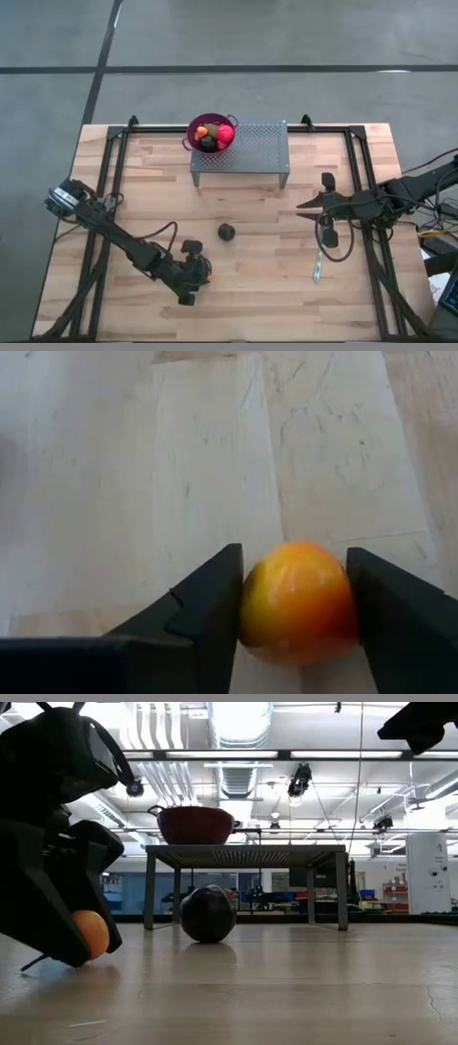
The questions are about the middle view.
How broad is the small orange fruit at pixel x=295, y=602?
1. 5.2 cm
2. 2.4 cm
2
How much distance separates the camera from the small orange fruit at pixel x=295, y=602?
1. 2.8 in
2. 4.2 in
1
